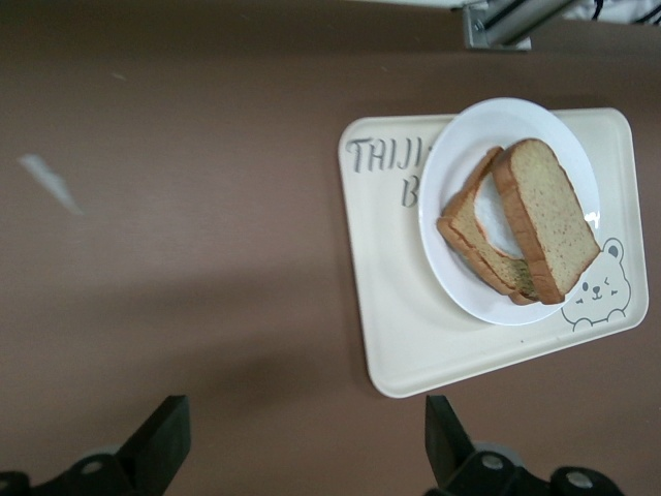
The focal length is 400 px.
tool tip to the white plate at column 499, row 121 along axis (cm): 26.5
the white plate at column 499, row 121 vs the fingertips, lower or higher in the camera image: higher
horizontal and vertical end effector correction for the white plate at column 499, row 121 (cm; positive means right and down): [18.1, -17.6]
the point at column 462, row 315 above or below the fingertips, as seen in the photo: above
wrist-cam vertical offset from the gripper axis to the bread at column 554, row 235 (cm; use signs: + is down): -6.0
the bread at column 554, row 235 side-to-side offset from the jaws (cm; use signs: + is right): 21.2
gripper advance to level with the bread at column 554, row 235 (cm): 20.7
